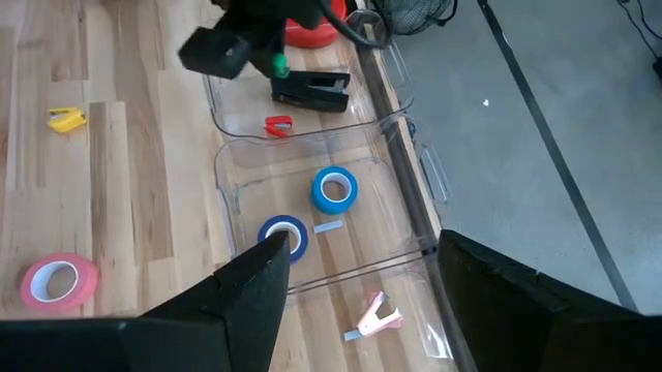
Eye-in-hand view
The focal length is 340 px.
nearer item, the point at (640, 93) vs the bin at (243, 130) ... bin at (243, 130)
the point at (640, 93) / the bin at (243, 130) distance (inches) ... 104
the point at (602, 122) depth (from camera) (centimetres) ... 191
